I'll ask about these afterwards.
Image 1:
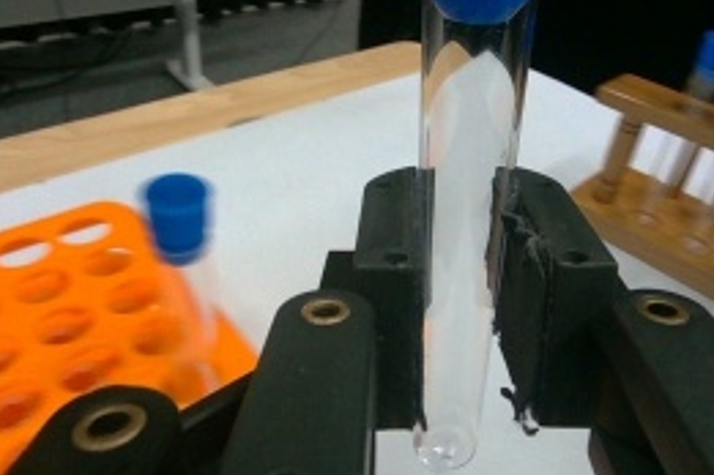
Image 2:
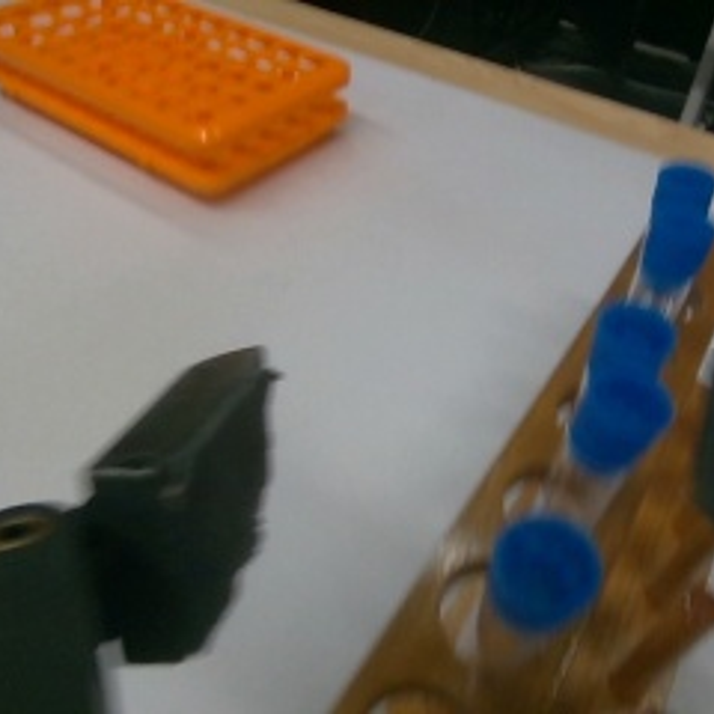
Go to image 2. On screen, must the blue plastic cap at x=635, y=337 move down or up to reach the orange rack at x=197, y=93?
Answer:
Up
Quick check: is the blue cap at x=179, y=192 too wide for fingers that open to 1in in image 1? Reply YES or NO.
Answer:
NO
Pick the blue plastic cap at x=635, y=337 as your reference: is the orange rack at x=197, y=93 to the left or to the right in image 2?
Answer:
Left
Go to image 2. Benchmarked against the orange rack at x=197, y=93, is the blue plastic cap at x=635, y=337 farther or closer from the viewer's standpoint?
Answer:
Closer
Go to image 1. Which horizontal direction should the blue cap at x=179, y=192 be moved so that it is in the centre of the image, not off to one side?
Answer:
Right
